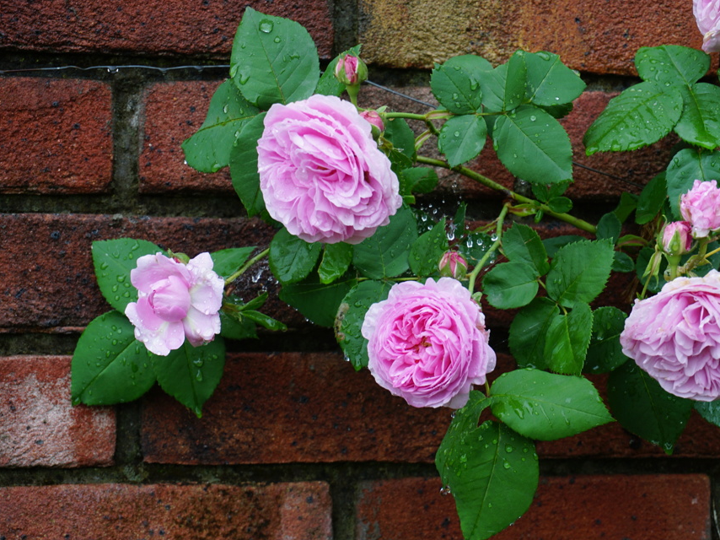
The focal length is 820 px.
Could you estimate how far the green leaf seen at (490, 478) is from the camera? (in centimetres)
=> I'd say 42.7 cm.
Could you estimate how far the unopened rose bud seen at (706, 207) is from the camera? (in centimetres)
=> I'd say 42.1 cm.
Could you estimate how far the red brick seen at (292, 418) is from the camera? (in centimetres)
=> I'd say 54.2 cm.
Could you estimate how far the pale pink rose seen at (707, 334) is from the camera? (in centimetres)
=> I'd say 40.3 cm.
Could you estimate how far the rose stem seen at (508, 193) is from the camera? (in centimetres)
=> I'd say 52.0 cm.
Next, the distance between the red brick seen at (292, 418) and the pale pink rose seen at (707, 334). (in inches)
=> Best guess: 10.8 in.
